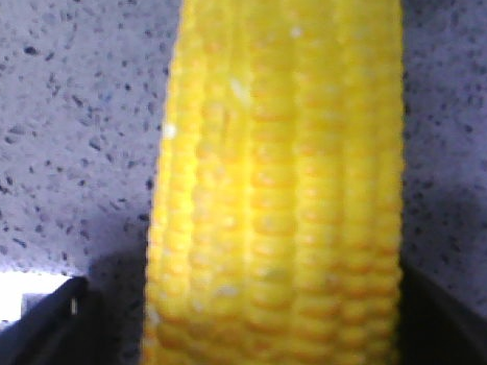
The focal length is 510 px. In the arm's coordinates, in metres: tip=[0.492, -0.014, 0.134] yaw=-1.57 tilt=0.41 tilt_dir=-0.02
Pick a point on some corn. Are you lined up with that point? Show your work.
Corn: at (275, 192)
Spot straight below the gripper: (243, 310)
Error right in the picture ≈ 0.006 m
Error up in the picture ≈ 0.026 m
Picture right, in the arm's axes = (cos(yaw), sin(yaw)) = (cos(-1.57), sin(-1.57)) = (0.001, -1.000)
Picture up, in the arm's axes = (-sin(yaw), cos(yaw)) = (1.000, 0.001)
Move = error right × picture right + error up × picture up = 0.006 × (0.001, -1.000) + 0.026 × (1.000, 0.001) = (0.026, -0.006) m
New position = tip + move = (0.492, -0.014) + (0.026, -0.006) = (0.518, -0.020) m
Distance to move = √(0.026² + (-0.006)²) = 0.027 m
Lined up (within 0.02 m)? 0.027 ≥ 0.02, so no
